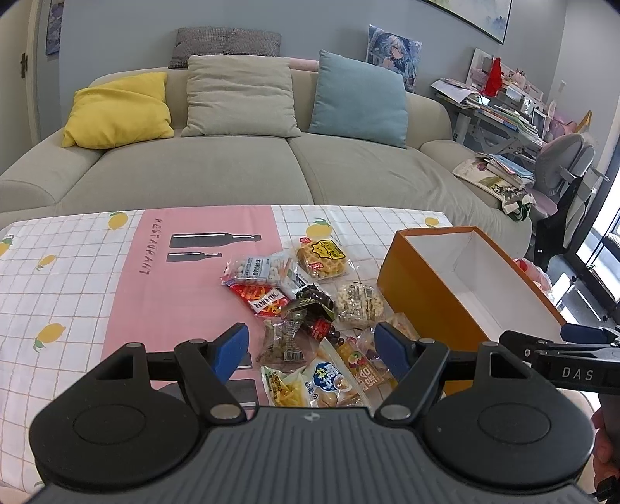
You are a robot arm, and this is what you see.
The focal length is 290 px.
[request] Is distance camera to the surface at x=126, y=203 smaller than 1 m?
[reply] yes
[request] How far into the scene is the surface at x=229, y=140, counting from the camera, in metres?
[reply] 0.893 m
[request] Estimate, in the real 3D scene, the distance from the surface at x=126, y=203 to the surface at x=497, y=178. (in metres)
[reply] 1.340 m
[request] For my depth test, please say which of the surface at x=497, y=178 and the surface at x=204, y=318 is the farther object.
[reply] the surface at x=497, y=178
[request] Is the surface at x=481, y=340 less than 0.2 m out from the lens?
[reply] no
[request] How much distance separates the camera from the surface at x=335, y=100, in metres?
[reply] 1.095 m
